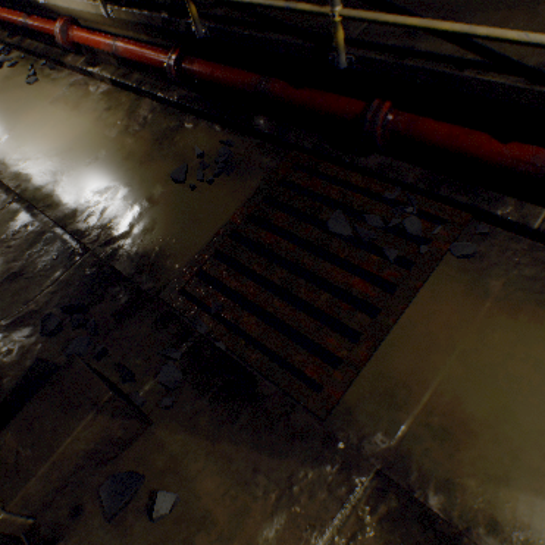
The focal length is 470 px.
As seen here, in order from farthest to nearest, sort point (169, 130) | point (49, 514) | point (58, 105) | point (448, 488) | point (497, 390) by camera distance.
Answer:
point (58, 105) > point (169, 130) > point (497, 390) > point (448, 488) > point (49, 514)

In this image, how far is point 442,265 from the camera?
3.10 meters

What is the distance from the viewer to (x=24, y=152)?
4.73 metres

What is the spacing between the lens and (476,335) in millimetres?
2833

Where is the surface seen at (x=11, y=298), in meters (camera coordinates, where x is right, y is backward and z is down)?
(-2.03, -3.38, 0.20)

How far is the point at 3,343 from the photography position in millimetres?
3061

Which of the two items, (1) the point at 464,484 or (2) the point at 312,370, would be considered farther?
(2) the point at 312,370

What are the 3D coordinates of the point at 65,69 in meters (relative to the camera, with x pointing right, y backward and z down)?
(-2.64, -5.50, -2.59)

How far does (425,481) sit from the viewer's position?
250 cm

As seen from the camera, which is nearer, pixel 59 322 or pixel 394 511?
pixel 394 511

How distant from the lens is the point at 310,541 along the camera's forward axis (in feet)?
7.54

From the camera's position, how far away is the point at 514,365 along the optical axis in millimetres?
2719

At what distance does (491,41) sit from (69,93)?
14.7 ft

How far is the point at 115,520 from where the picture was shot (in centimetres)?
230

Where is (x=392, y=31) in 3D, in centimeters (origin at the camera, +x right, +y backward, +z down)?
(69, -284, -143)

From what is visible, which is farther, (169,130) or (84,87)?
(84,87)

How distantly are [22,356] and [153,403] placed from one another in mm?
1019

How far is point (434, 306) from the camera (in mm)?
2966

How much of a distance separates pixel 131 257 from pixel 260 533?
215cm

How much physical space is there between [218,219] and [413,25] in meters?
1.87

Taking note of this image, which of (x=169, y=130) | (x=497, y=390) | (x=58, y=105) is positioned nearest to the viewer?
(x=497, y=390)

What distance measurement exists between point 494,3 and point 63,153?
3.85 m

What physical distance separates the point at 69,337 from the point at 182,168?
1.74 metres
